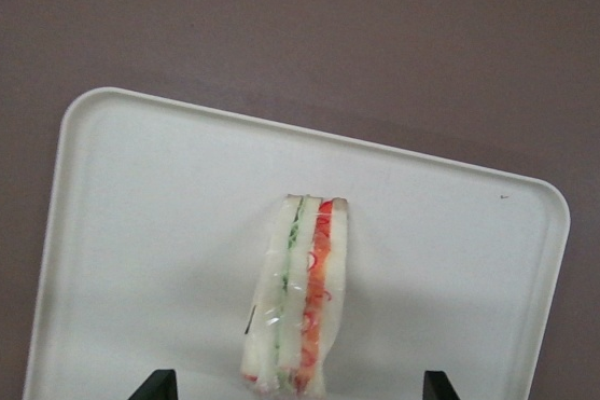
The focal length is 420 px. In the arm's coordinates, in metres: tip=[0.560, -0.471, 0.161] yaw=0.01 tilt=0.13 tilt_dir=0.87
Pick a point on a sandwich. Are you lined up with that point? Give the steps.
Sandwich: pixel (294, 302)
Spot straight below the gripper: (301, 321)
Error right in the picture ≈ -0.004 m
Error up in the picture ≈ 0.011 m
Picture right, in the arm's axes = (cos(yaw), sin(yaw)) = (cos(0.01), sin(0.01)) = (1.000, 0.010)
Picture up, in the arm's axes = (-sin(yaw), cos(yaw)) = (-0.010, 1.000)
Move = error right × picture right + error up × picture up = -0.004 × (1.000, 0.010) + 0.011 × (-0.010, 1.000) = (-0.004, 0.011) m
New position = tip + move = (0.560, -0.471) + (-0.004, 0.011) = (0.556, -0.460) m
Distance to move = √((-0.004)² + 0.011²) = 0.012 m
Lined up (within 0.02 m)? 0.012 < 0.02, so yes
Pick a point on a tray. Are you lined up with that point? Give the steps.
Tray: pixel (128, 194)
Spot straight below the gripper: (301, 321)
Error right in the picture ≈ -0.122 m
Error up in the picture ≈ 0.080 m
Picture right, in the arm's axes = (cos(yaw), sin(yaw)) = (cos(0.01), sin(0.01)) = (1.000, 0.010)
Picture up, in the arm's axes = (-sin(yaw), cos(yaw)) = (-0.010, 1.000)
Move = error right × picture right + error up × picture up = -0.122 × (1.000, 0.010) + 0.080 × (-0.010, 1.000) = (-0.123, 0.079) m
New position = tip + move = (0.560, -0.471) + (-0.123, 0.079) = (0.437, -0.392) m
Distance to move = √((-0.123)² + 0.079²) = 0.146 m
Lined up (within 0.02 m)? 0.146 ≥ 0.02, so no
